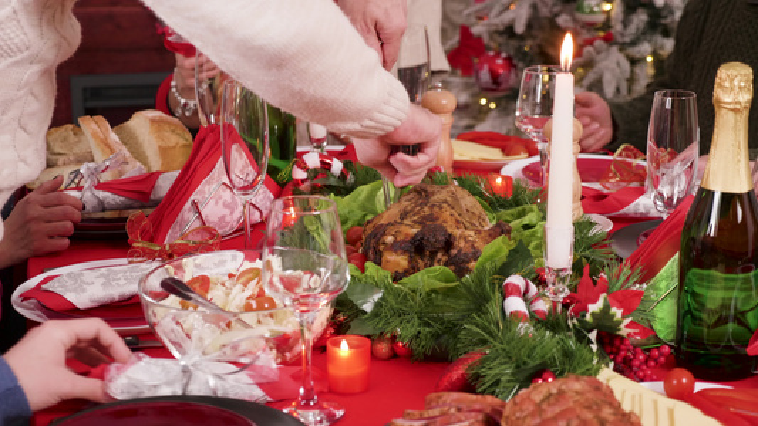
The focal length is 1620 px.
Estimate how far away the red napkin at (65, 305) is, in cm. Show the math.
Edges: (29, 289), (141, 317)
Actual span ≈ 12.5 cm
Span in the image = √((141 - 29)² + (317 - 289)²) = 115 px
Distance = focal length · actual span / span in the image = 1620 · 12.5 / 115 = 176.1 cm
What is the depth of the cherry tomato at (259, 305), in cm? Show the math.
Edges: (243, 307), (276, 303)
Actual span ≈ 3.4 cm
Span in the image = √((276 - 243)² + (307 - 303)²) = 33 px
Distance = focal length · actual span / span in the image = 1620 · 3.4 / 33 = 166.9 cm
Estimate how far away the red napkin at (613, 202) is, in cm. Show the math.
Edges: (581, 191), (644, 191)
Actual span ≈ 8.4 cm
Span in the image = 644 - 581 = 63 px
Distance = focal length · actual span / span in the image = 1620 · 8.4 / 63 = 216.0 cm
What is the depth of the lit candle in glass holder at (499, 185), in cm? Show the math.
Edges: (486, 185), (513, 185)
Actual span ≈ 3.5 cm
Span in the image = 513 - 486 = 27 px
Distance = focal length · actual span / span in the image = 1620 · 3.5 / 27 = 210.0 cm
